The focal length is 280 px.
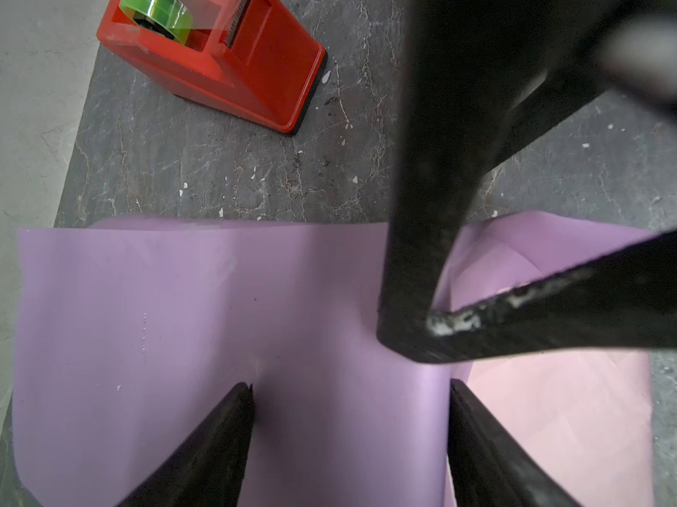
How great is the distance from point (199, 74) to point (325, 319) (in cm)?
17.8

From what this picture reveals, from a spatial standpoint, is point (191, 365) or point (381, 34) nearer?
point (191, 365)

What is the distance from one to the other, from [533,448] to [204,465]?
13.0 cm

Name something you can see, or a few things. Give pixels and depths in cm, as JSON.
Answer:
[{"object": "red tape dispenser", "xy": [224, 61], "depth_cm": 15.0}]

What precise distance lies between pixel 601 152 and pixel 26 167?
52.8 cm

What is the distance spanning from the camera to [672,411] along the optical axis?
10.7 centimetres

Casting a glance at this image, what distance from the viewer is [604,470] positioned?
0.369 feet

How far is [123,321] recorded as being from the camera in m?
0.130

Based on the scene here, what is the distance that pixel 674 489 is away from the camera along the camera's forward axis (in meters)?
0.105

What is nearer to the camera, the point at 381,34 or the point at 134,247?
the point at 134,247

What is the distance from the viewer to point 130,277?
0.429 feet

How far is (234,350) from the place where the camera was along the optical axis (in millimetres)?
100

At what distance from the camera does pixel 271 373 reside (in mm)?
91

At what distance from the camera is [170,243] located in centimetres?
12.2

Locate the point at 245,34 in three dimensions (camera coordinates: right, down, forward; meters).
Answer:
(-0.049, -0.109, 0.148)

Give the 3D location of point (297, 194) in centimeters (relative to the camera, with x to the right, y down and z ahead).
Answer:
(-2.8, -3.9, 19.5)

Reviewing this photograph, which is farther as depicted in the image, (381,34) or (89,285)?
(381,34)

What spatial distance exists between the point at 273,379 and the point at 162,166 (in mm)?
251
